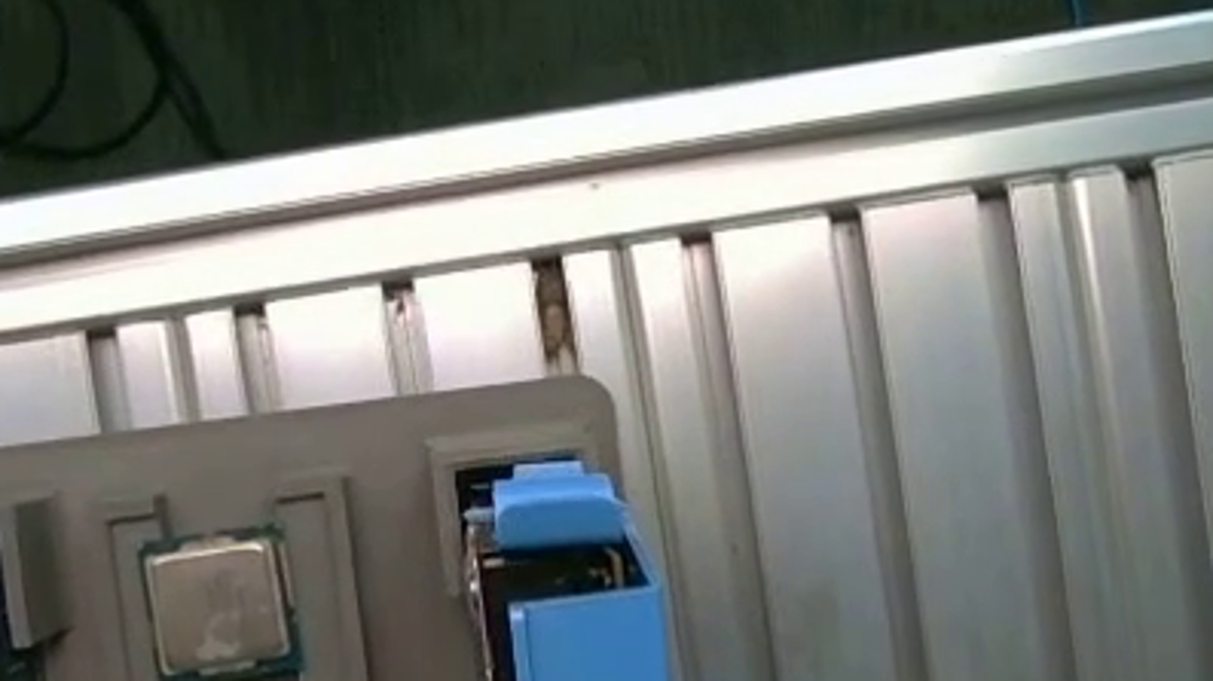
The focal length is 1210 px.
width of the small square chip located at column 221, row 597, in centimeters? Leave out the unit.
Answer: 3.5
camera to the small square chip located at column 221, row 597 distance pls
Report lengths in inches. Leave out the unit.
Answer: 11.8
